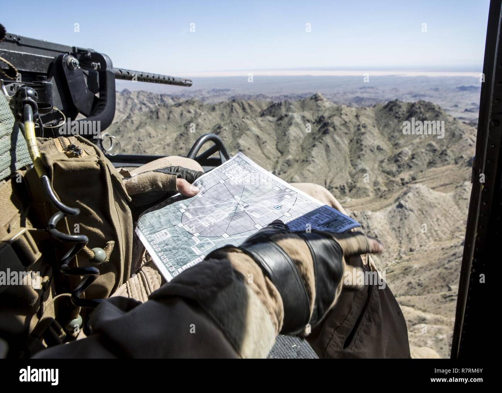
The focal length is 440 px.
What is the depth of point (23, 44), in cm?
123.2
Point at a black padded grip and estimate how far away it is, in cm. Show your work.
Position in the image: (104, 100)
Edges: (100, 129), (109, 70)
Apparent size = √((109 − 100)² + (129 − 70)²) = 60 px
Actual size ≈ 19.3 cm
Depth = focal length × actual size ÷ apparent size = 440 × 19.3 ÷ 60 = 141.5 cm
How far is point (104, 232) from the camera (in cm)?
77.5
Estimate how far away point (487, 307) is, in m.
0.81
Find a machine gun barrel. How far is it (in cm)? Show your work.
Position in the image: (150, 77)
Edges: (113, 71), (190, 83)
Apparent size = √((190 − 113)² + (83 − 71)²) = 78 px
Actual size ≈ 33.5 cm
Depth = focal length × actual size ÷ apparent size = 440 × 33.5 ÷ 78 = 189.0 cm
